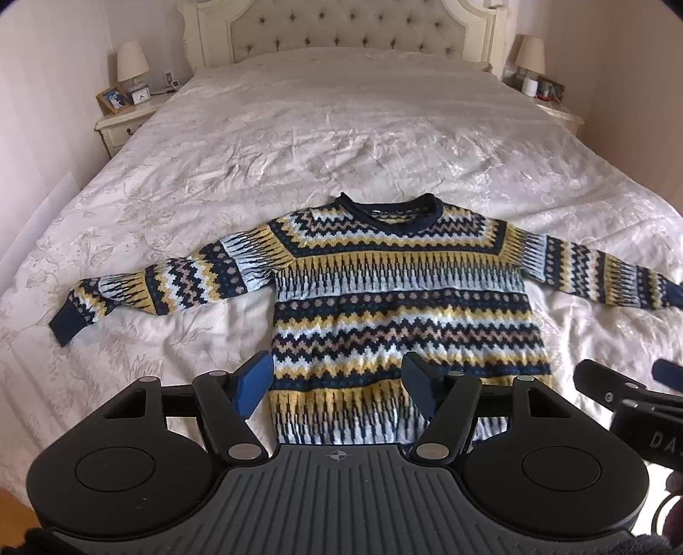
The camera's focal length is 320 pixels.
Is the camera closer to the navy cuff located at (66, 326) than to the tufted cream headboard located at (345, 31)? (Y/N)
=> Y.
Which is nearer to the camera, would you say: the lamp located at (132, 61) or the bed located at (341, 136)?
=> The bed sits closer.
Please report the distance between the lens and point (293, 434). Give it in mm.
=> Roughly 314 millimetres from the viewpoint.
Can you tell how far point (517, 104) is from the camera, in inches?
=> It's about 40.5 inches away.
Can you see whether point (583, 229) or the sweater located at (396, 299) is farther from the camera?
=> That's point (583, 229).
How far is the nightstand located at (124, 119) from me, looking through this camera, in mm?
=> Roughly 1240 millimetres.
